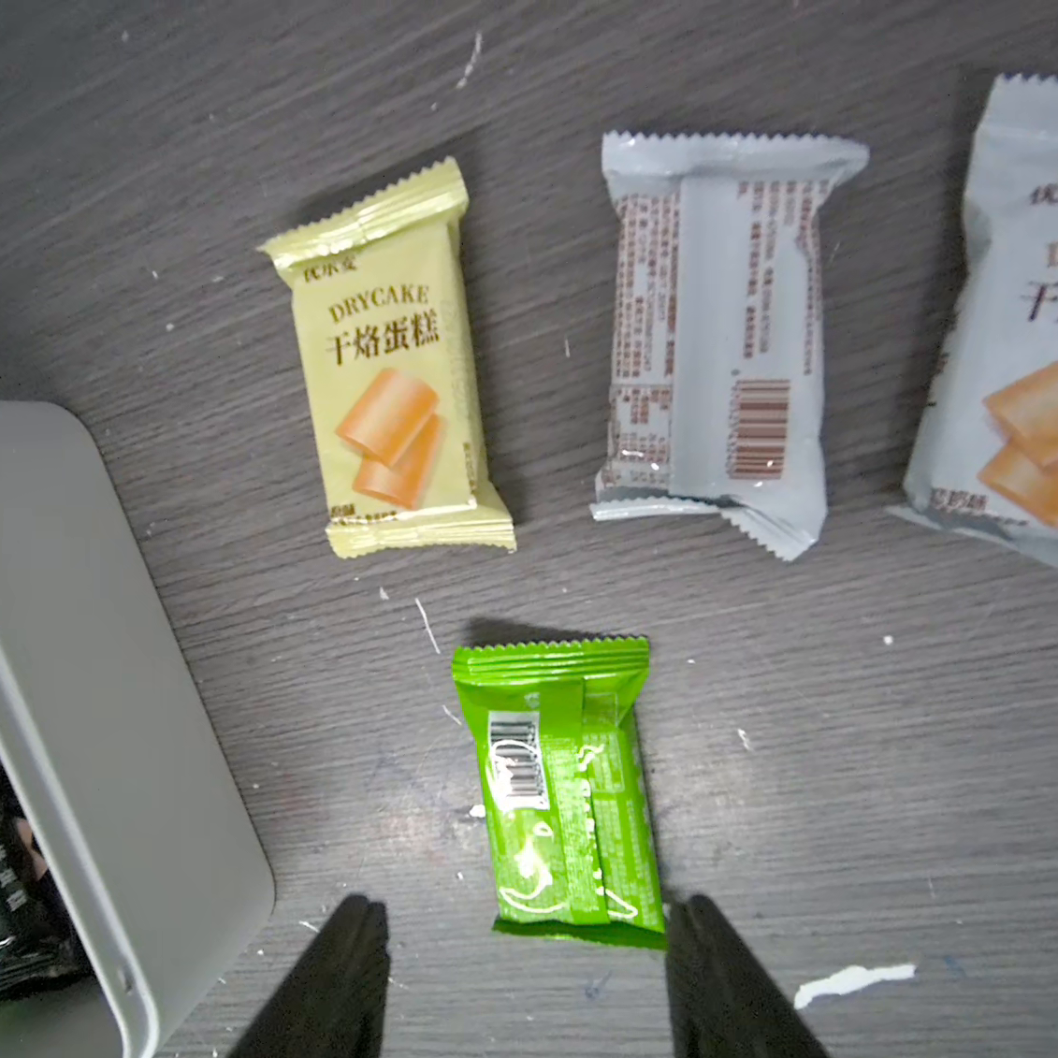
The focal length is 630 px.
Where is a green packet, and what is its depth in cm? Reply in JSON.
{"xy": [543, 695], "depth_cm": 17.3}
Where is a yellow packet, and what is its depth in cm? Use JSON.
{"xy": [368, 267], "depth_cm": 15.8}
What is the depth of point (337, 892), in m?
0.216
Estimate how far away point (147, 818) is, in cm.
18.2
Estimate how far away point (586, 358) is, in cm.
16.3
